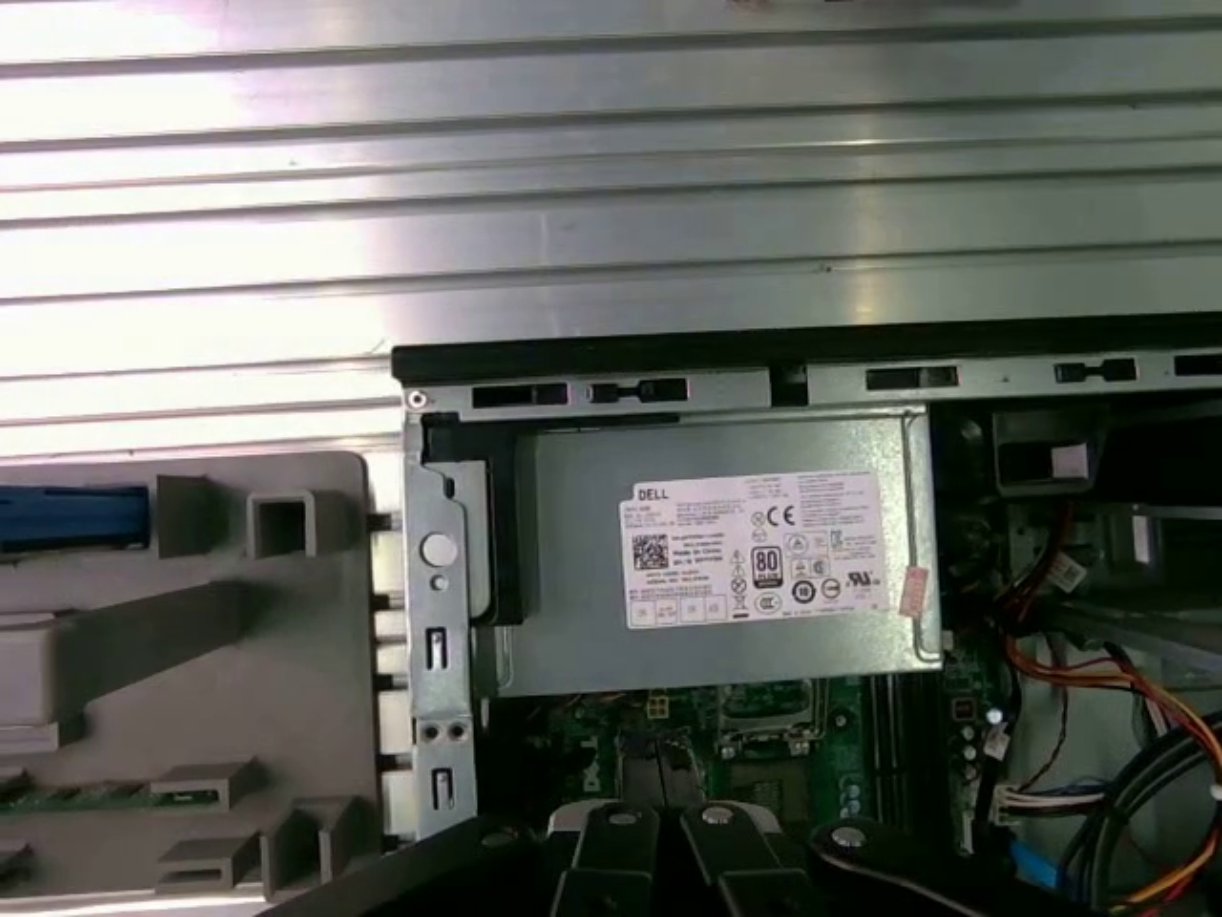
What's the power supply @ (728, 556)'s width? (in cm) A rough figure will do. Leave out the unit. 8
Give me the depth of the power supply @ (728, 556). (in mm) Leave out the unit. 221
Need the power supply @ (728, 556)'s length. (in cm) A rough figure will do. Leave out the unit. 12
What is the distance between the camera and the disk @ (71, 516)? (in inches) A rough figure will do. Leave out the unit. 11
